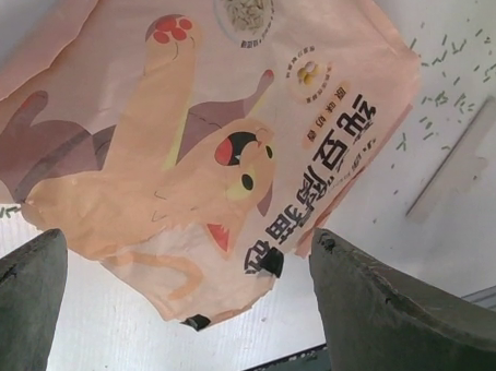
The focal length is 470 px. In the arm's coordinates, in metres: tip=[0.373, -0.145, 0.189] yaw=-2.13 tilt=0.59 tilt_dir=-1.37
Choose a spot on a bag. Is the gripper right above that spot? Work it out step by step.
Bag: at (178, 124)
Going straight down, the gripper lands at: (88, 119)
Error right in the picture ≈ 0.048 m
Error up in the picture ≈ -0.009 m
Picture right, in the arm's axes = (cos(yaw), sin(yaw)) = (cos(-2.13), sin(-2.13)) = (-0.531, -0.848)
Picture up, in the arm's axes = (-sin(yaw), cos(yaw)) = (0.848, -0.531)
Move = error right × picture right + error up × picture up = 0.048 × (-0.531, -0.848) + (-0.009) × (0.848, -0.531) = (-0.033, -0.036) m
Goal = tip + move = (0.373, -0.145) + (-0.033, -0.036) = (0.340, -0.181) m
Distance to move = √((-0.033)² + (-0.036)²) = 0.049 m
Lined up (within 0.02 m)? 0.049 ≥ 0.02, so no
